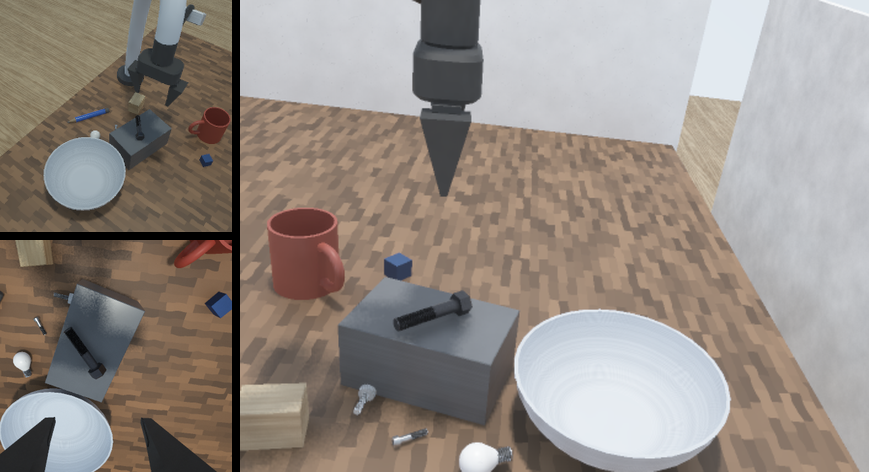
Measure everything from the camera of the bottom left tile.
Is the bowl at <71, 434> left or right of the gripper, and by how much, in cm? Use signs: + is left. 5.0
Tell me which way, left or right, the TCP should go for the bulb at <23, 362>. left
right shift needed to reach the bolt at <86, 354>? no
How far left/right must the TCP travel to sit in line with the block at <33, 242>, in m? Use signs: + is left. 0.075
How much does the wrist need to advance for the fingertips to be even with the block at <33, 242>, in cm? 15.7
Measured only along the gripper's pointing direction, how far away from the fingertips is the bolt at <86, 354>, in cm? 11.2
